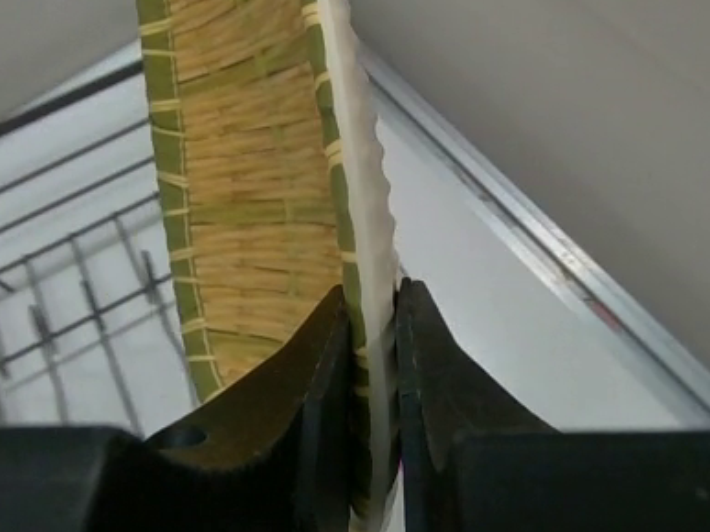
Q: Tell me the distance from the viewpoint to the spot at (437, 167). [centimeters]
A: Approx. 49.0 centimetres.
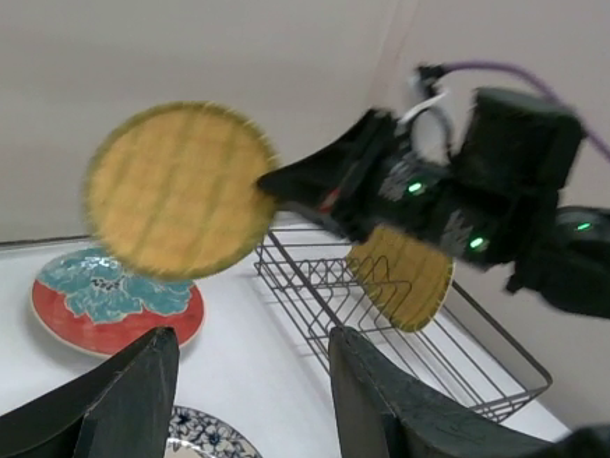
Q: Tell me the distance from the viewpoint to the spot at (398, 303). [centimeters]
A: Approx. 81.5 centimetres.
